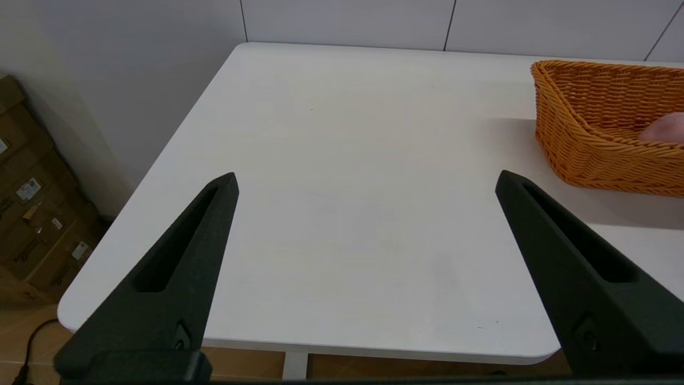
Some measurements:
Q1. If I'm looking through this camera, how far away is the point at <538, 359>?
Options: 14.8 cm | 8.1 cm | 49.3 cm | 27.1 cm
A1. 27.1 cm

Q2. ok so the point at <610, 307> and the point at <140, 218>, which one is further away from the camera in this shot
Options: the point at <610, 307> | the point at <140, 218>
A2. the point at <140, 218>

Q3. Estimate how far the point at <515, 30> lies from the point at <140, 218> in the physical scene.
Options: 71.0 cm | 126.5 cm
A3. 71.0 cm

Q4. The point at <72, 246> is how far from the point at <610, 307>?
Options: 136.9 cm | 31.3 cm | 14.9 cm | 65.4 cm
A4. 136.9 cm

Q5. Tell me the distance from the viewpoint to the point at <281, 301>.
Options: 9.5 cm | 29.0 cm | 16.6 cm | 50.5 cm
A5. 29.0 cm

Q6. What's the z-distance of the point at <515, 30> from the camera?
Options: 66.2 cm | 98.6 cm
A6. 66.2 cm

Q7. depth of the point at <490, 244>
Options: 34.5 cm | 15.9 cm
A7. 34.5 cm

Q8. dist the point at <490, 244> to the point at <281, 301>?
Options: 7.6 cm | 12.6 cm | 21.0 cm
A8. 21.0 cm

